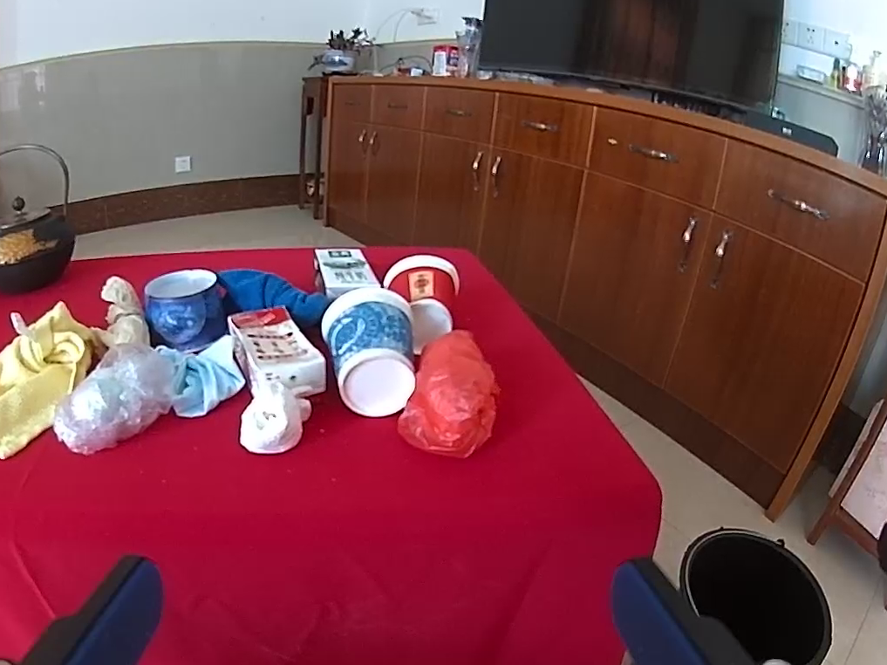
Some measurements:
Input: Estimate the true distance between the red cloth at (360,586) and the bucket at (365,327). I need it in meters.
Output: Close to 0.180 m.
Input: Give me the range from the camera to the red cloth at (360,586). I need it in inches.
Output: Depth: 12.9 in.
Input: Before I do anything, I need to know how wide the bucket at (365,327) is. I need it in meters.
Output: I'd say 0.059 m.
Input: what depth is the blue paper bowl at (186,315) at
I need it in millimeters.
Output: 442 mm from the camera.
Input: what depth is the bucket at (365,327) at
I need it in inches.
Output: Around 15.0 in.
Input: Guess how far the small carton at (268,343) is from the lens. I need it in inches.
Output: Roughly 16.0 in from the viewpoint.
